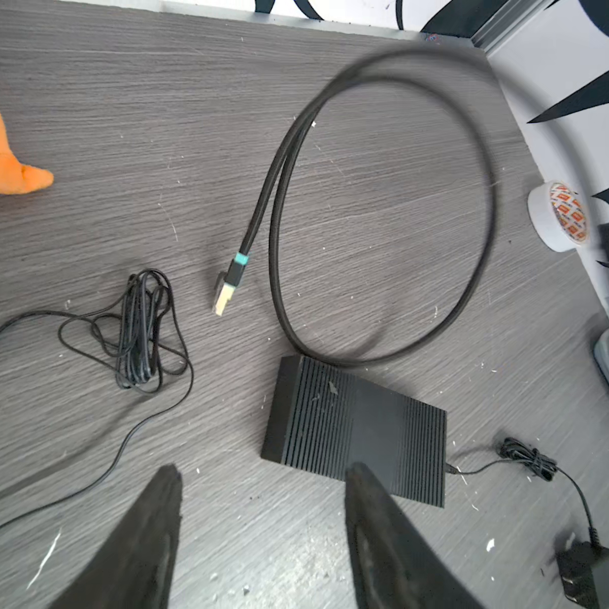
TCP advance needed to reach the ribbed black box at x=337, y=419: 0.109 m
TCP advance needed to reach the plug at x=591, y=574: 0.098 m
end effector lateral offset to the ribbed black box at x=337, y=419: 0.056 m to the right
